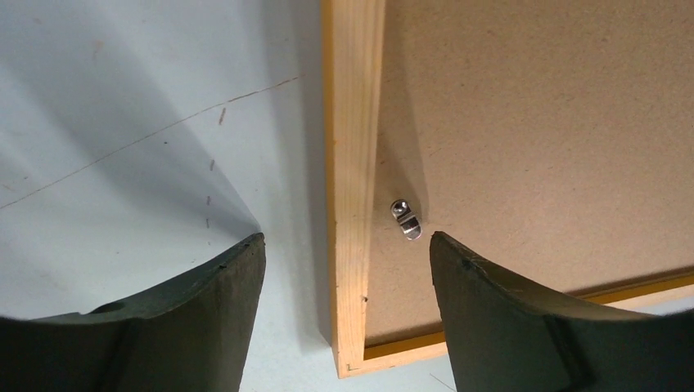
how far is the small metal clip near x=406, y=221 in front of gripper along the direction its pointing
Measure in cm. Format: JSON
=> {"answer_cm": 1.0}
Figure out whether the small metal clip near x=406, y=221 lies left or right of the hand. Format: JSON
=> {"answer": "right"}
